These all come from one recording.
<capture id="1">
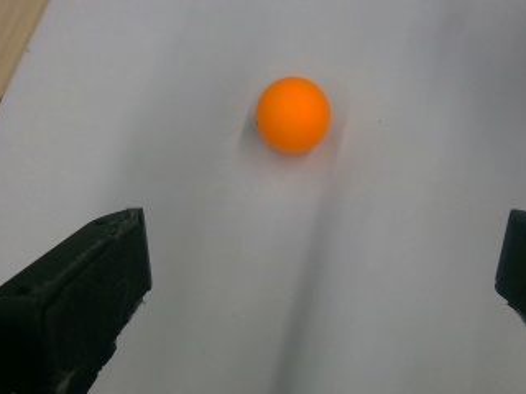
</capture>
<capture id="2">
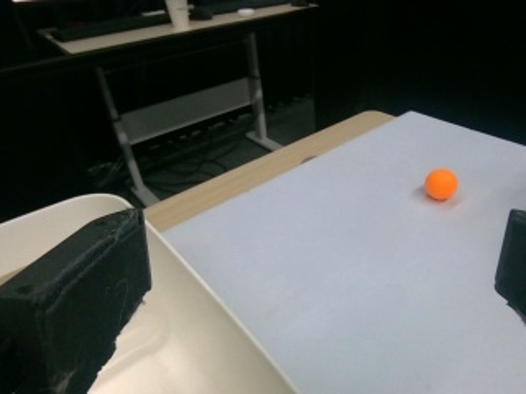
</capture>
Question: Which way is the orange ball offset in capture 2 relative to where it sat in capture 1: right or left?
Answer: Right.

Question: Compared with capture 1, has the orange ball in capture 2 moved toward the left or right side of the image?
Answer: Right.

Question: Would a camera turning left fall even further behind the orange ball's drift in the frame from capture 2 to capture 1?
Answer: No.

